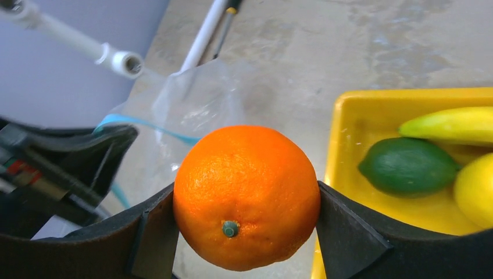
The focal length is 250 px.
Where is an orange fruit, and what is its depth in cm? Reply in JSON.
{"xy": [247, 194], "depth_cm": 9.9}
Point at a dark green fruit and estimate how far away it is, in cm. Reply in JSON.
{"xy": [406, 165], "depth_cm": 24.8}
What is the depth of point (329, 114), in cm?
36.6
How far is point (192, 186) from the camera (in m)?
0.10
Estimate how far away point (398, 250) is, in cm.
5.9
